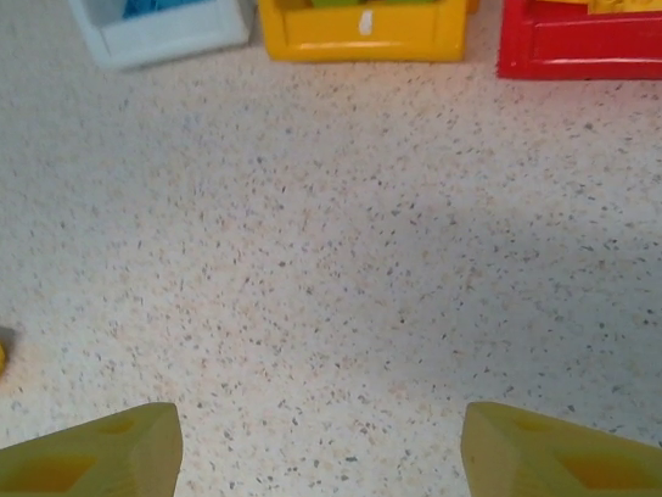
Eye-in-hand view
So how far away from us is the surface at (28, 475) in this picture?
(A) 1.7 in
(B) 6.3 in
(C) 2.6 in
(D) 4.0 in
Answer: (C) 2.6 in
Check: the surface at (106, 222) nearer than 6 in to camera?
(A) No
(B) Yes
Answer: (A) No
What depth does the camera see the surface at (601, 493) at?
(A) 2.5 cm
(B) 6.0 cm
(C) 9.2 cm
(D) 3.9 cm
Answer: (B) 6.0 cm
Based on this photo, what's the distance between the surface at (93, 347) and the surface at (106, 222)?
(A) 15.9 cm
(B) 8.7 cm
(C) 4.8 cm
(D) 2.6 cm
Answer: (B) 8.7 cm
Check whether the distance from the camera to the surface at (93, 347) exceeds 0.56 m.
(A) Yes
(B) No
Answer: (B) No
